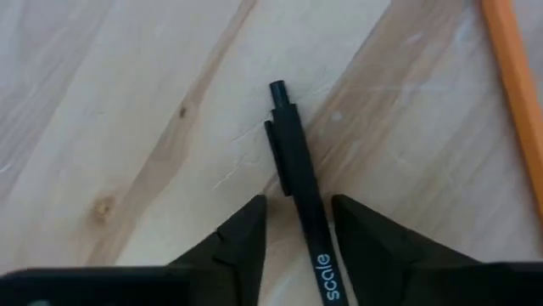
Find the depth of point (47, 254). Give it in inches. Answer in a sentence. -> Looking through the camera, point (47, 254) is about 4.0 inches away.
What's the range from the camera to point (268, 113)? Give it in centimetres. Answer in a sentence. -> Looking through the camera, point (268, 113) is about 8.6 centimetres away.
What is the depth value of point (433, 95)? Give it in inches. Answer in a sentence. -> Along the camera's viewing axis, point (433, 95) is 3.1 inches out.
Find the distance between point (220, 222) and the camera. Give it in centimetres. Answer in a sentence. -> In camera coordinates, point (220, 222) has a depth of 9.1 centimetres.
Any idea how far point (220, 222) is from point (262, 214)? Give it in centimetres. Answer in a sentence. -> The 3D distance between point (220, 222) and point (262, 214) comes to 1.7 centimetres.
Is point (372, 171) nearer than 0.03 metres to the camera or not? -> No
